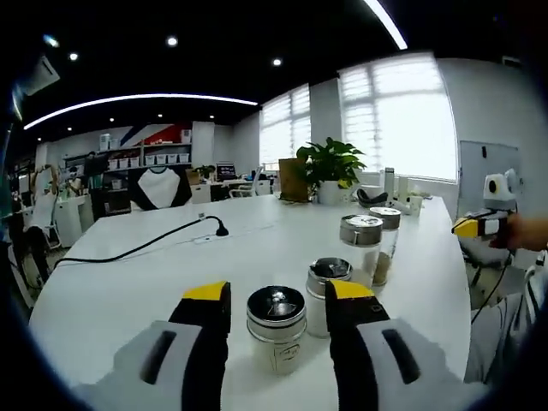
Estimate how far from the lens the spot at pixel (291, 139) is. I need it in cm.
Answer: That's 345.4 centimetres.
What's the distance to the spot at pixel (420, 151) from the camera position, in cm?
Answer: The camera is 165.6 centimetres from the spot at pixel (420, 151).
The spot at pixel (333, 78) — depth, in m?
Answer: The spot at pixel (333, 78) sits about 2.366 metres away.
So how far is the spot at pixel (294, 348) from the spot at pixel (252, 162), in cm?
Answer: Best guess: 472.8 centimetres.
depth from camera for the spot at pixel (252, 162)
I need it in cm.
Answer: 462.0 centimetres.
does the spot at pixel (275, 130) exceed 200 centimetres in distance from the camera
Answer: Yes.
